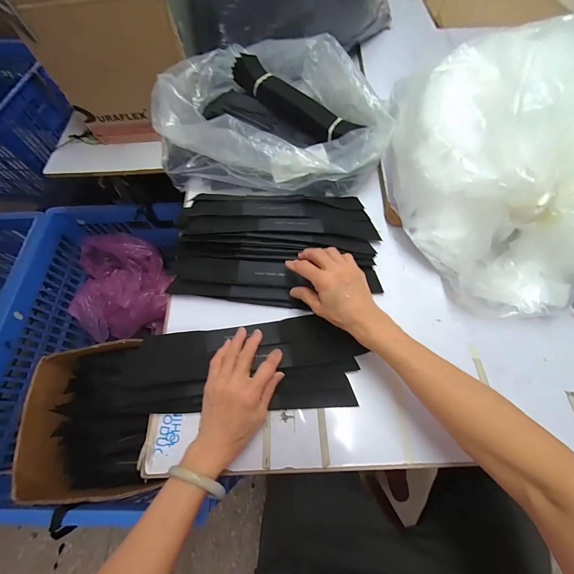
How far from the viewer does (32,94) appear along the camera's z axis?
1284mm

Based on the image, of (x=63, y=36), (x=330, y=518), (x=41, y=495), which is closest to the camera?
(x=330, y=518)

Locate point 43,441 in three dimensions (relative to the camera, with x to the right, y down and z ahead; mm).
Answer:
(-568, 362, 665)

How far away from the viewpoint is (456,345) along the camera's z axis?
0.398 metres

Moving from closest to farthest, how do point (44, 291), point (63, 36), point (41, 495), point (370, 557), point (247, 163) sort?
1. point (370, 557)
2. point (247, 163)
3. point (63, 36)
4. point (41, 495)
5. point (44, 291)

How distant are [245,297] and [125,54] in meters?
0.572

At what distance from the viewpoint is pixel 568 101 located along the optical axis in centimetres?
31.5

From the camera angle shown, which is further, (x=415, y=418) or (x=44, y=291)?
(x=44, y=291)

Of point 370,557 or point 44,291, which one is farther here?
point 44,291

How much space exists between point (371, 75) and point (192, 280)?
62.9cm

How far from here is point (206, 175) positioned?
53.0 cm

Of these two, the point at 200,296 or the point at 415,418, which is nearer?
the point at 415,418

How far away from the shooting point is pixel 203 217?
47.0 centimetres

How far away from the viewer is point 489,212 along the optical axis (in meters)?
0.361

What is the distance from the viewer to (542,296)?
1.223 ft

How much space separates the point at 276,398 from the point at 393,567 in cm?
24.4

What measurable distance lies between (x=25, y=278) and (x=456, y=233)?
3.578 ft

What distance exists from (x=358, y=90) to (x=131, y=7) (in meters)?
0.433

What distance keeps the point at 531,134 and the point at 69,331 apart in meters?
1.256

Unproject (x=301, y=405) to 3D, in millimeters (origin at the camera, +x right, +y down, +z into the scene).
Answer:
(19, 159, 375)

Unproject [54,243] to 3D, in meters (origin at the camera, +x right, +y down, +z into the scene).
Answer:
(-0.749, -0.140, 0.928)

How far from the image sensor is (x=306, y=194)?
521mm

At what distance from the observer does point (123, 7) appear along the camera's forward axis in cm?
52.0
